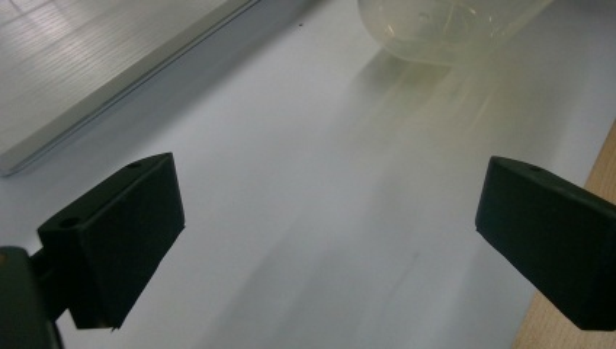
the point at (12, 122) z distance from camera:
174 millimetres
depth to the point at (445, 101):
182 millimetres
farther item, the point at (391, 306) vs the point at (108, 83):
The point at (108, 83)
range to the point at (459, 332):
120 millimetres
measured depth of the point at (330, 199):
153 millimetres
